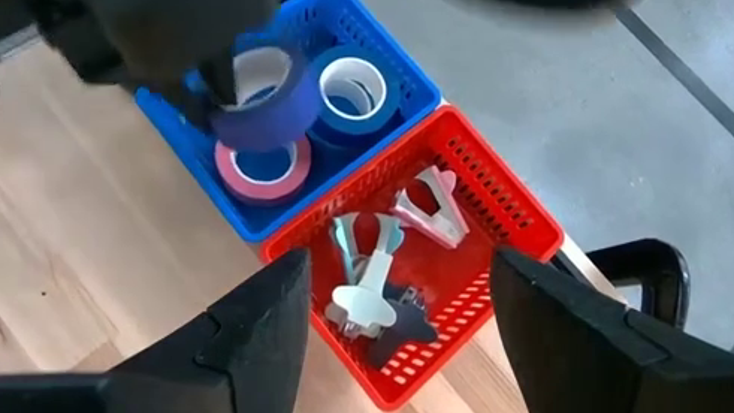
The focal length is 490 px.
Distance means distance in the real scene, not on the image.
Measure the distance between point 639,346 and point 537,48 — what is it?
151.5 centimetres

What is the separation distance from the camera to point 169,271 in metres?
0.302

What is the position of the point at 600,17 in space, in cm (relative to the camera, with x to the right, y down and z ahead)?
(73.9, -60.0, 150.5)

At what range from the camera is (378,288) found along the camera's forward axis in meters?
0.277

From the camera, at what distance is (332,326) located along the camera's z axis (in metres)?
0.291

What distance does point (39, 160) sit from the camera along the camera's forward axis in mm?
303

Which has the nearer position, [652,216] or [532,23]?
[652,216]

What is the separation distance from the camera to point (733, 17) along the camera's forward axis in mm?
1622

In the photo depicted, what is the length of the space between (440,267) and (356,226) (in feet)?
0.211

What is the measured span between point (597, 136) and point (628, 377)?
1466mm

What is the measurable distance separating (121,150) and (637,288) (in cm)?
37.9

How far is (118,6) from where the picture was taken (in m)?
0.108

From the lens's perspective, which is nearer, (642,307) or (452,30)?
(642,307)

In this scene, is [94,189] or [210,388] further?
[94,189]

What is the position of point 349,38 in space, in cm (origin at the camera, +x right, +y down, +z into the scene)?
(-1.3, -11.8, 33.4)

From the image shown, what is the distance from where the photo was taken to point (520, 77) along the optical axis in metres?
1.379

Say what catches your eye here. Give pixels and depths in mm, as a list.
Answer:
- red basket (473,214): 341 mm
- pink roll (266,168): 324 mm

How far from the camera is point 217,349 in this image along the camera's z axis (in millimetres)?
63
